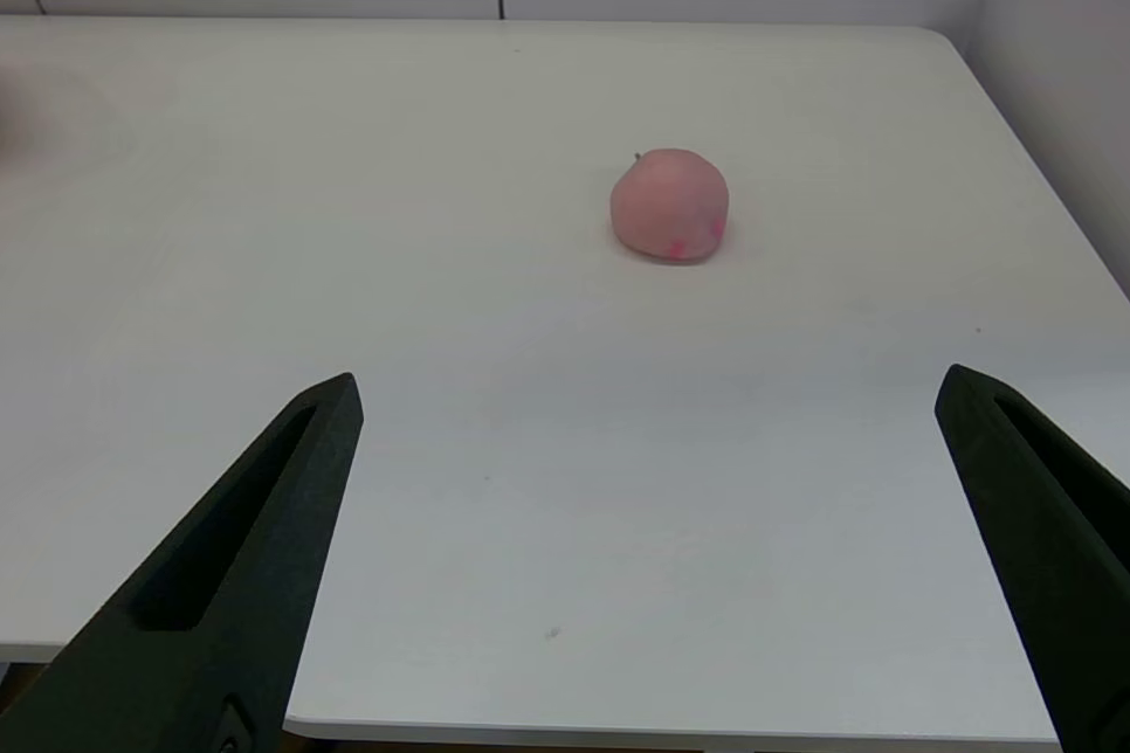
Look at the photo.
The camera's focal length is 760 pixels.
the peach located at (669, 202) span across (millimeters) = 64
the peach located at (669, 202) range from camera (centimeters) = 40
